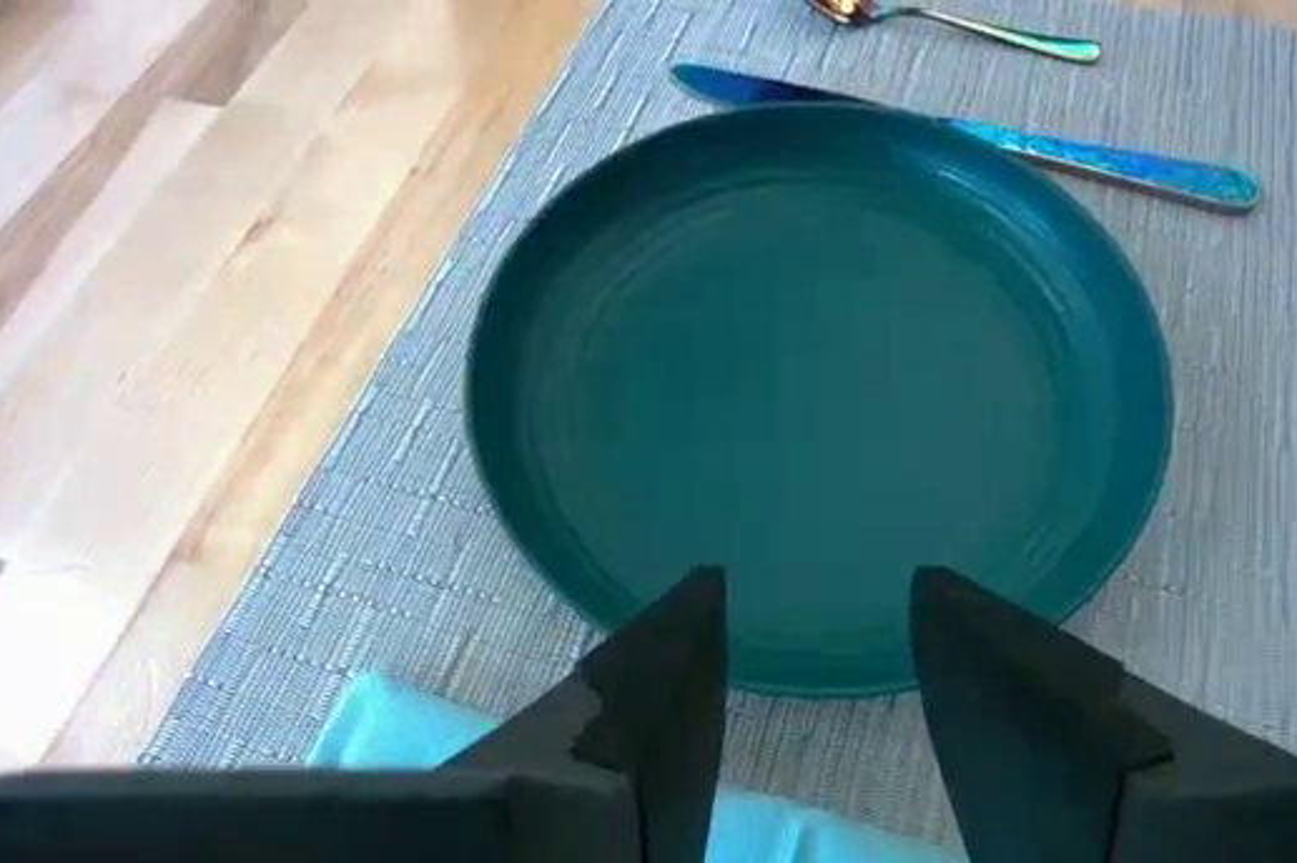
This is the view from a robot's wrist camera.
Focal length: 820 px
Is the thin utensil at (1077, 53) down or up from the iridescent knife at (1210, 186), going by the image? up
Someone wants to drag the iridescent knife at (1210, 186) to the plate at (821, 362). Do they drag it right or left in the picture? left
If you start at the thin utensil at (1077, 53) and move toward the plate at (821, 362) in the picture, do you go down or up? down
Is the plate at (821, 362) less than 400 mm in width? Return a boolean. true
Where is the thin utensil at (1077, 53) relative to the plate at (821, 362) in the image, left or right? right
